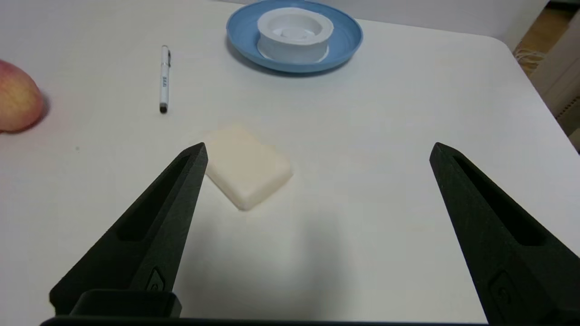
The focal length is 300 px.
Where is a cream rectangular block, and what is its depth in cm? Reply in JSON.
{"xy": [247, 166], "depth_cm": 26.2}
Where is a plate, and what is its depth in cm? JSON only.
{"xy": [349, 36], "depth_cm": 45.3}
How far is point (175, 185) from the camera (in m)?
0.093
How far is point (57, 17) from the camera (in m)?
0.458
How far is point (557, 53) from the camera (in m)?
1.212
